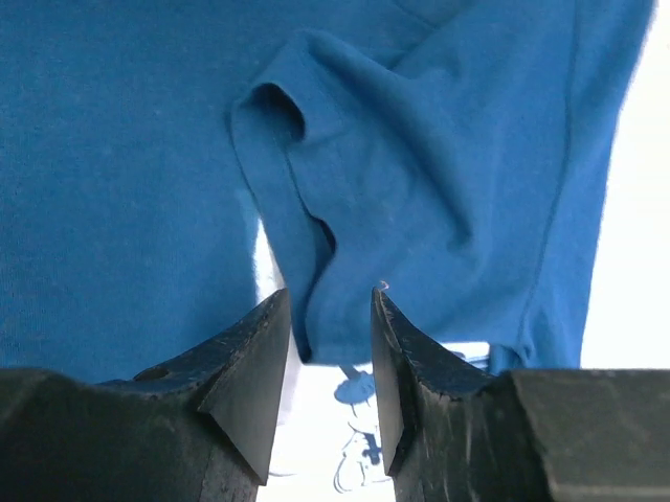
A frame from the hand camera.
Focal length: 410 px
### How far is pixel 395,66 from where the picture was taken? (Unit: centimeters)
18 cm

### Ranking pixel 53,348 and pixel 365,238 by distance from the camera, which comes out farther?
Pixel 365,238

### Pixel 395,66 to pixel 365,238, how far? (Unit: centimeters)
8 cm

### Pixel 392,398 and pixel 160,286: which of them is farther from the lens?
Pixel 160,286

